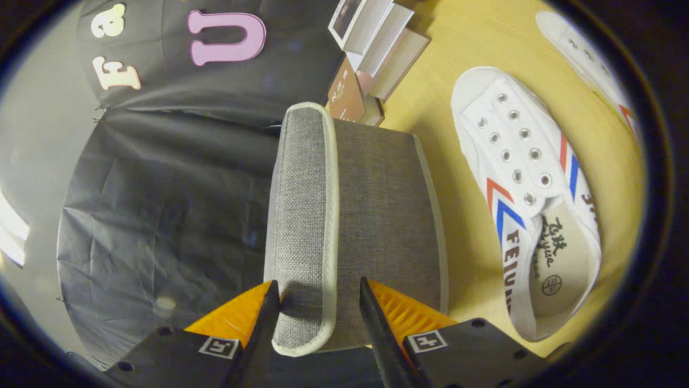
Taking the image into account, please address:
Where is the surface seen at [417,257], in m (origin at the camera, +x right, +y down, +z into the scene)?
(0.073, 0.072, 0.209)

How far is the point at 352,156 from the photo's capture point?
22.5cm

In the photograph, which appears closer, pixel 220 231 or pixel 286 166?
pixel 286 166

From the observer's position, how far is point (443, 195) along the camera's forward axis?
0.259m

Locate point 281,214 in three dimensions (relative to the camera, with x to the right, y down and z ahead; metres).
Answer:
(-0.048, 0.019, 0.169)

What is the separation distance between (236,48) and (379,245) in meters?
0.938

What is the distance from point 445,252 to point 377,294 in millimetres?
148

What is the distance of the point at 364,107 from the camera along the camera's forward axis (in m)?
0.387

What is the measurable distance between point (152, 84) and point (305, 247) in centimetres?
123.3

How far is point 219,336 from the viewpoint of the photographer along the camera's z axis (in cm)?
6.8

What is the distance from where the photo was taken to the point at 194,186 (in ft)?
2.696

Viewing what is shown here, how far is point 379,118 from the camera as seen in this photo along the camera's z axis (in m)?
0.396

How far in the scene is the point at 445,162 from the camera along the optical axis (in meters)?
0.259

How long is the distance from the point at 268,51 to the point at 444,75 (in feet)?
2.457

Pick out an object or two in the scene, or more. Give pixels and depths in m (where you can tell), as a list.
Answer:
- wooden table [466, 29]
- grey fabric storage box [386, 214]: 0.213 m
- black cloth wall [163, 199]: 0.747 m
- brown card [348, 93]: 0.469 m
- white canvas shoe [520, 199]

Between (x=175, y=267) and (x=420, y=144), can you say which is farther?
(x=175, y=267)

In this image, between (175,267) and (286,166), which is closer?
(286,166)

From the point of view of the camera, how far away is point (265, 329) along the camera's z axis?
9.0cm
